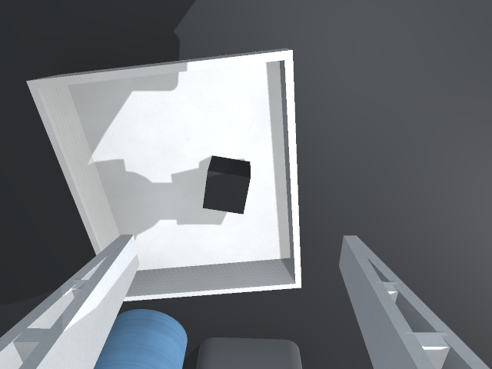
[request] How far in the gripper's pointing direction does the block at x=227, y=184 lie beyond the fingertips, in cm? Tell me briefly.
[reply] That'd be 10.4 centimetres.
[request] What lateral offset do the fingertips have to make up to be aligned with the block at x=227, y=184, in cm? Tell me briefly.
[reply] My estimate is 1.2 centimetres left.
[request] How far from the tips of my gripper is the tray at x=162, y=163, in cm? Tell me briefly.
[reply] 14.9 centimetres.
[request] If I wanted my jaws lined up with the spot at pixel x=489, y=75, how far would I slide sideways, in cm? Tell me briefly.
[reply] About 17.0 centimetres right, I think.
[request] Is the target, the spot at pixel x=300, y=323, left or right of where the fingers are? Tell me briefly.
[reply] Right, judging by the image.
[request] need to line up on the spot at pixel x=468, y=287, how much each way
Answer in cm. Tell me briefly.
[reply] Slide 21.7 centimetres right and 15.0 centimetres down.
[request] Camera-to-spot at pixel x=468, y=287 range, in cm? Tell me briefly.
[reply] 29.6 centimetres from the camera.
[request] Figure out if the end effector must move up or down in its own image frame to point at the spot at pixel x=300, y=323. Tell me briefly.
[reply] Looks like down.
